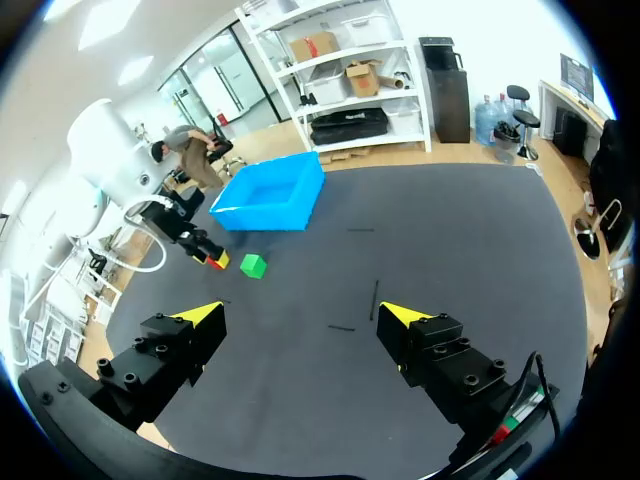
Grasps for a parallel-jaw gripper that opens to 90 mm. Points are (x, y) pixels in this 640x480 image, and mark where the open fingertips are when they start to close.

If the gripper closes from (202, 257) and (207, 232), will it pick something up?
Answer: Yes

